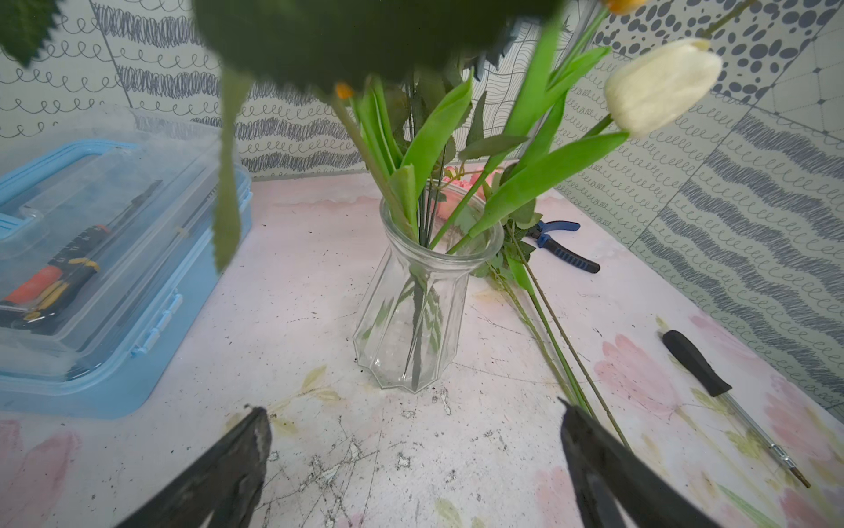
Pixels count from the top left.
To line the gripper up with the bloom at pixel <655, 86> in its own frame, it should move 11 cm to the right and 9 cm up.
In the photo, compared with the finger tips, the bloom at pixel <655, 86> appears higher.
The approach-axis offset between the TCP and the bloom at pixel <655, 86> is 10 cm.
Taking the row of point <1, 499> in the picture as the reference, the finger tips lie above it.
